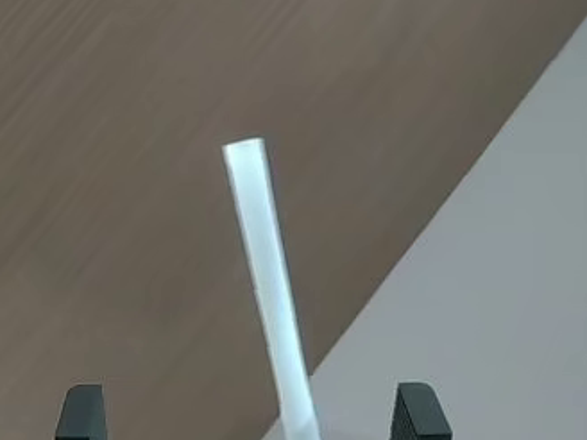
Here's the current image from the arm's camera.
<question>what is distance of the surface at (131,58) to the camera
I need it in centimeters. Roughly is fine.</question>
<answer>37 centimetres.</answer>
<question>Depth of the surface at (455,74) from the viewer in centimeters? Roughly is fine.</question>
<answer>66 centimetres.</answer>
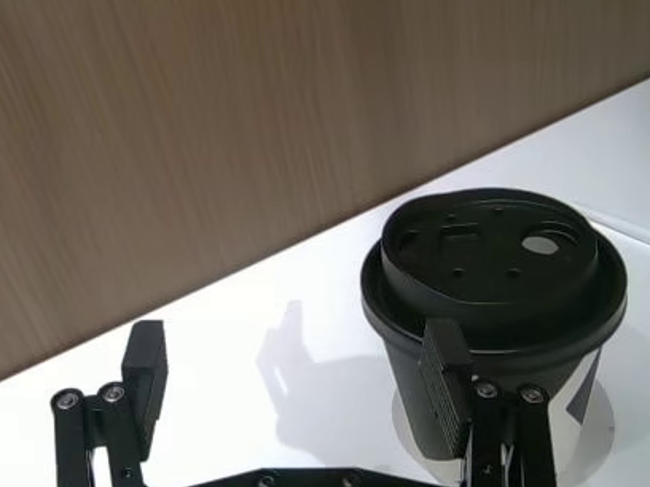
<question>what is distance of the cup @ (496,290) to the camera
I need it in centimeters. Roughly is fine.</question>
<answer>20 centimetres.</answer>
<question>Depth of the surface at (636,280) from the viewer in centimeters? Roughly is fine.</question>
<answer>35 centimetres.</answer>
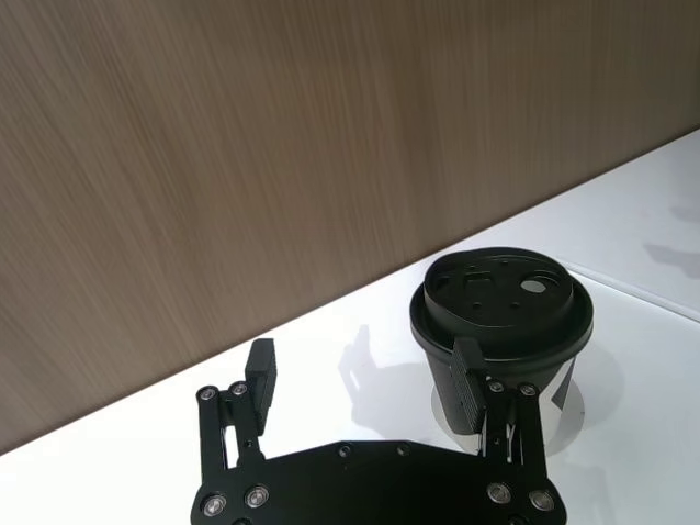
<question>what is distance of the cup @ (504,317) to the camera
I need it in centimeters. Roughly is fine.</question>
<answer>19 centimetres.</answer>
<question>Depth of the surface at (519,257) from the viewer in centimeters? Roughly is fine.</question>
<answer>23 centimetres.</answer>
